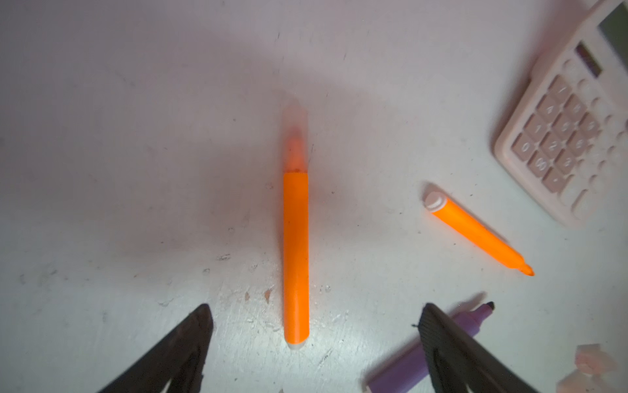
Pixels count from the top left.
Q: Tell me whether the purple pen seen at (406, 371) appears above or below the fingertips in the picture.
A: below
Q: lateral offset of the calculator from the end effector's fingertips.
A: 7.9 inches to the right
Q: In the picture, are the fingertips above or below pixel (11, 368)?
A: above
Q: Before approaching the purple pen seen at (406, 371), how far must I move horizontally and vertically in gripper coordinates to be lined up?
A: 2.6 inches to the right, 3.4 inches down
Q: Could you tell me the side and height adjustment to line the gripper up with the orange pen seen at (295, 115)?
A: 0.4 inches to the left, 2.6 inches up
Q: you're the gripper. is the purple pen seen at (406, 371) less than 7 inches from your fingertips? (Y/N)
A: Y
